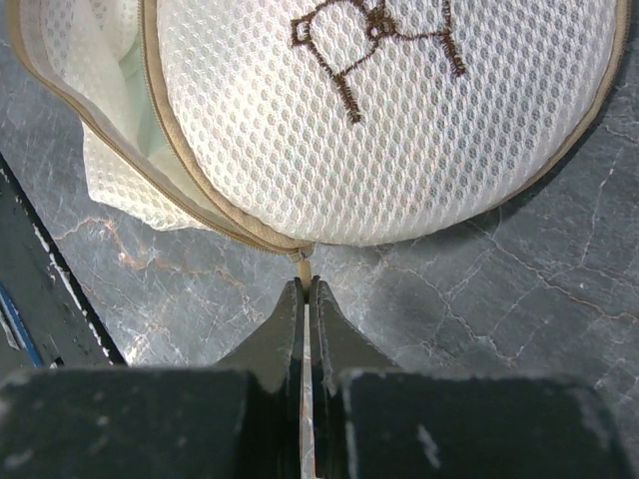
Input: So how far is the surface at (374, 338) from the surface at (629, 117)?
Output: 12.3 centimeters
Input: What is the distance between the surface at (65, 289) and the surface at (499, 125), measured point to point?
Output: 28.6 centimeters
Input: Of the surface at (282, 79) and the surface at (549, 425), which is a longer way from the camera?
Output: the surface at (282, 79)
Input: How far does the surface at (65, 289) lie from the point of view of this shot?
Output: 29.1 centimeters
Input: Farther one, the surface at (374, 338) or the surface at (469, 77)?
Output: the surface at (374, 338)
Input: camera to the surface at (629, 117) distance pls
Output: 14.7 centimeters
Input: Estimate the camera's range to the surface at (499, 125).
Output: 14.4 centimeters
